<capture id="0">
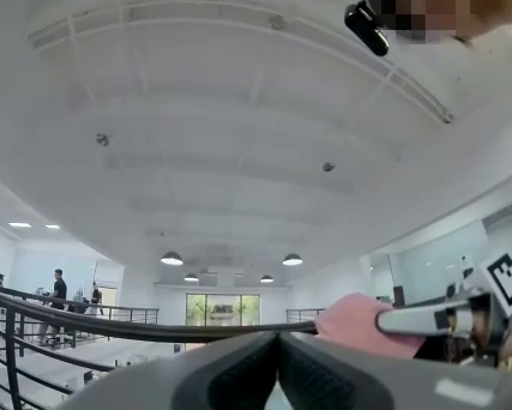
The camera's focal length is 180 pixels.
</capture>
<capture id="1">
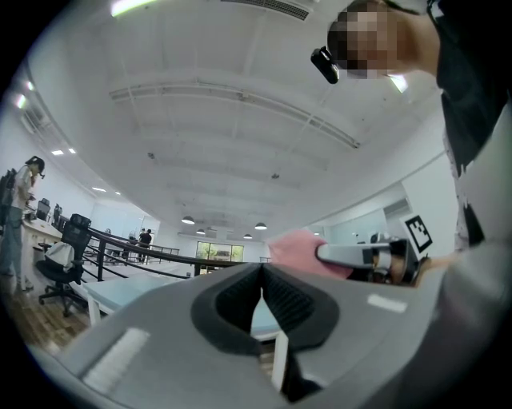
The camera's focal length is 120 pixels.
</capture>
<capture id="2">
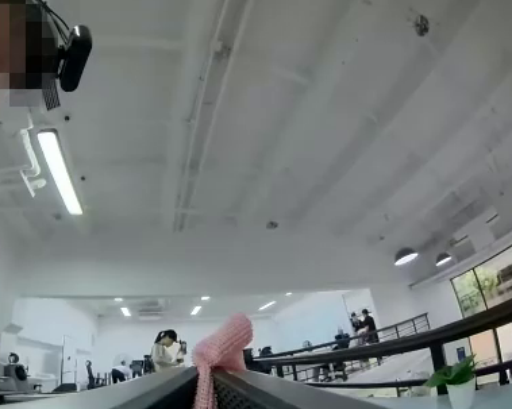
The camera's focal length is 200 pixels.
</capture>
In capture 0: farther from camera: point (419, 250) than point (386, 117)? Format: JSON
{"answer": true}
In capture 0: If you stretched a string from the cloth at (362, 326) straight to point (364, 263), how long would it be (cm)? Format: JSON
{"answer_cm": 477}
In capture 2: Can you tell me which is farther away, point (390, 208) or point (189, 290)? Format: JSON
{"answer": "point (390, 208)"}
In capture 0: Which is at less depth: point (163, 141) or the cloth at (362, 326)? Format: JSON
{"answer": "cloth at (362, 326)"}
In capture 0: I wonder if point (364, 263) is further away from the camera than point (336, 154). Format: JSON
{"answer": true}
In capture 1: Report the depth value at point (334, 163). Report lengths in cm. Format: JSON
{"answer_cm": 319}
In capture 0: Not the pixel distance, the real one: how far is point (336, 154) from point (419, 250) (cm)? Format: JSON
{"answer_cm": 365}
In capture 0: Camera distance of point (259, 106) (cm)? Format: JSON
{"answer_cm": 261}
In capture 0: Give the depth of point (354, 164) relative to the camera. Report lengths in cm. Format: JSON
{"answer_cm": 354}
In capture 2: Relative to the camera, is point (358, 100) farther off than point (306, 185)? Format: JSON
{"answer": false}
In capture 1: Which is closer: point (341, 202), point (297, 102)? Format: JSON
{"answer": "point (297, 102)"}
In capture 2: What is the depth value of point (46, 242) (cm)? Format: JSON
{"answer_cm": 244}
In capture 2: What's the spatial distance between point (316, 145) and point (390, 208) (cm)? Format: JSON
{"answer_cm": 311}
